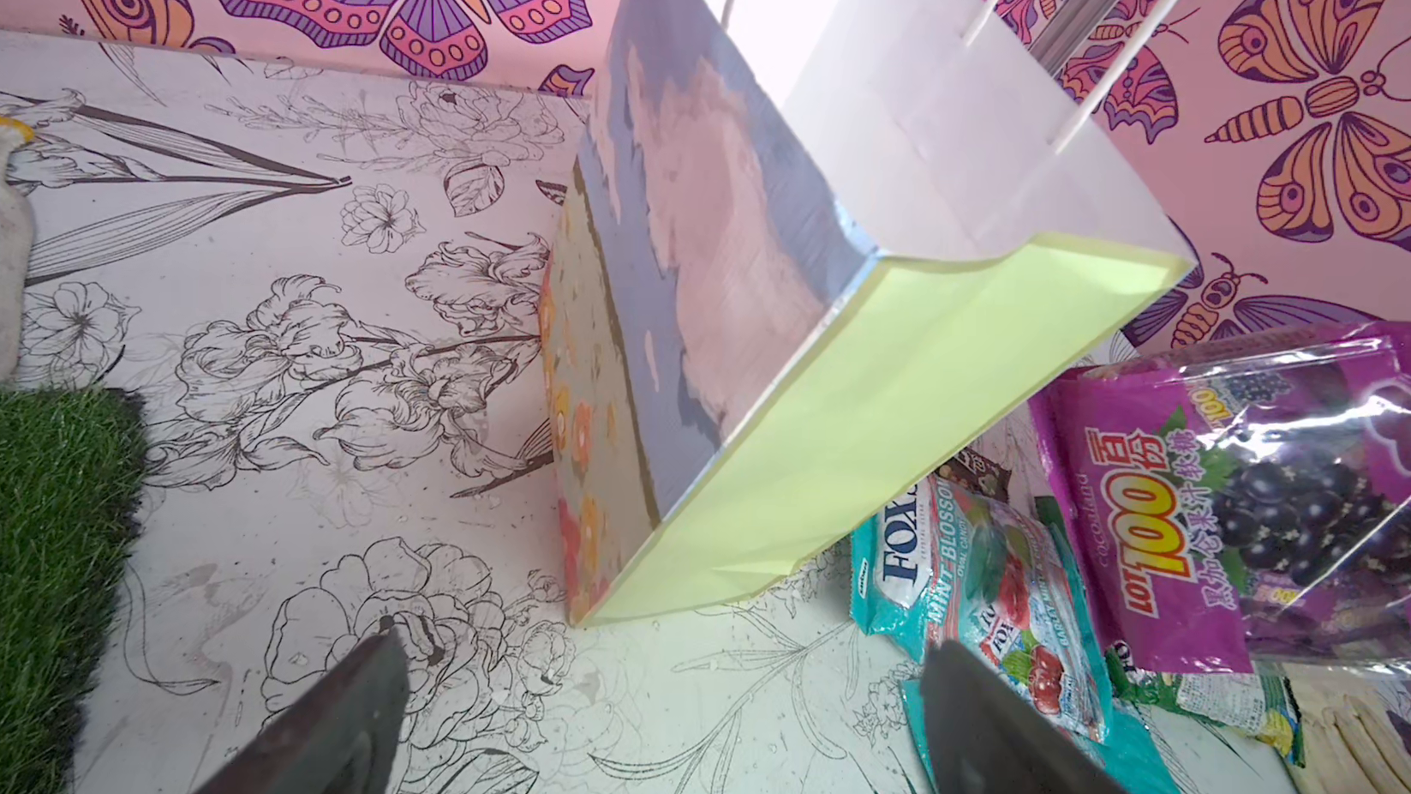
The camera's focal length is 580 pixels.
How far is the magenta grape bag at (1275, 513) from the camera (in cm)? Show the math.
Physical size ≈ 13.8 cm
Edges: (1275, 330), (1275, 660)
Size in the image = 660 − 330 = 330 px
Depth = focal length × physical size / size in the image = 580 × 13.8 / 330 = 24.3 cm
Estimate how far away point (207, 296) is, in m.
0.344
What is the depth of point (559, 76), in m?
0.588
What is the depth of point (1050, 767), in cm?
6.5
